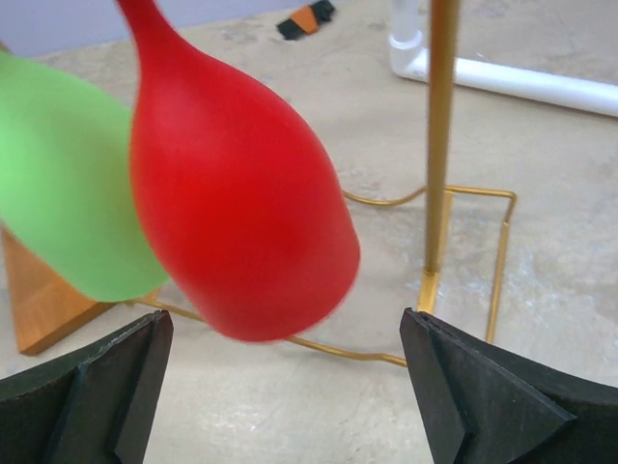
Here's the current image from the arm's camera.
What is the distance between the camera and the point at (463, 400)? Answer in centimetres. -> Approximately 10.0 centimetres.
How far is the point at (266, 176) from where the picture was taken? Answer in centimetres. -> Approximately 13.7 centimetres.
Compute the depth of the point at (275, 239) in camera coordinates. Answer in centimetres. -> Approximately 14.7 centimetres.
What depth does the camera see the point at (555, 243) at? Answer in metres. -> Approximately 0.355 metres.
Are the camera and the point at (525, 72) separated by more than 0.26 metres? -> Yes.
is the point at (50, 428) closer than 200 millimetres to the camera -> Yes.
